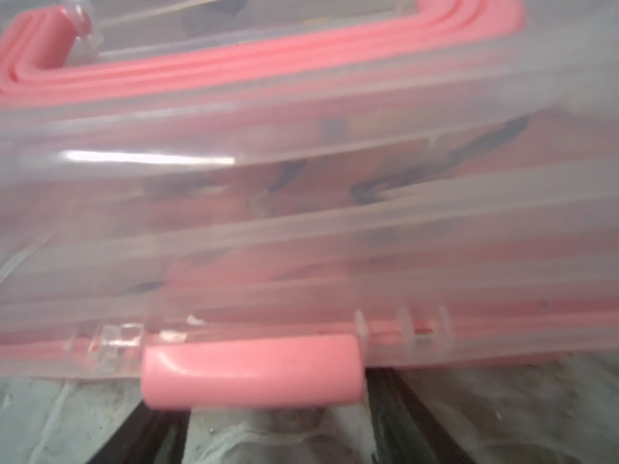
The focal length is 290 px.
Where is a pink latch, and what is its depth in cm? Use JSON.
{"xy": [182, 369], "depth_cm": 6.3}
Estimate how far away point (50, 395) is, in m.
0.143
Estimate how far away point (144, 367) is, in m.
0.064
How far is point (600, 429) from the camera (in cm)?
10.9
